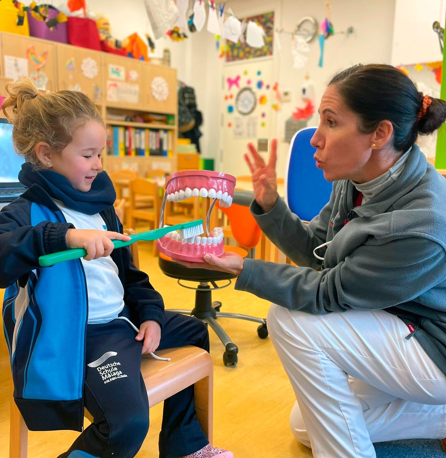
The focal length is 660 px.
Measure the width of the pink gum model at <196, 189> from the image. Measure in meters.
Somewhere near 0.136 m.
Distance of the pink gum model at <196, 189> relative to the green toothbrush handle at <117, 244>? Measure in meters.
It's about 0.258 m.
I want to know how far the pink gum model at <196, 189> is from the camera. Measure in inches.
Maybe 53.7 in.
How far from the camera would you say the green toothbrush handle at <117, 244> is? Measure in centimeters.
Estimated at 117.0 cm.
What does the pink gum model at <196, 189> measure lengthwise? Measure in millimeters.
I make the pink gum model at <196, 189> about 194 mm.
